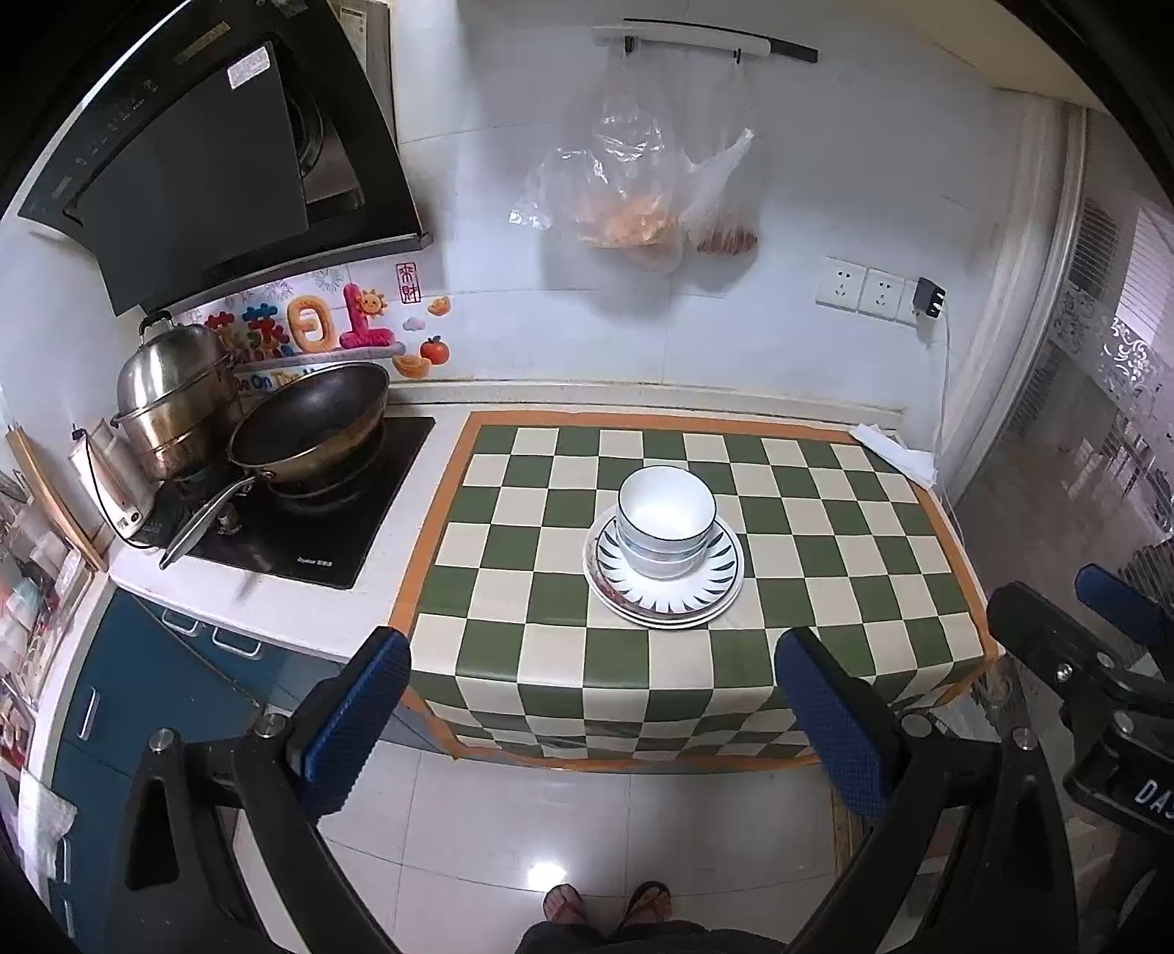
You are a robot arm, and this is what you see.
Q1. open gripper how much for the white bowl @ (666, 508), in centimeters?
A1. 12 cm

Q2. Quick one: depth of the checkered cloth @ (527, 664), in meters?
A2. 0.51 m

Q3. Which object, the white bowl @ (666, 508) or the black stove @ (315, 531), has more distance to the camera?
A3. the black stove

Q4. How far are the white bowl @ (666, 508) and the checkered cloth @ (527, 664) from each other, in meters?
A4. 0.25 m

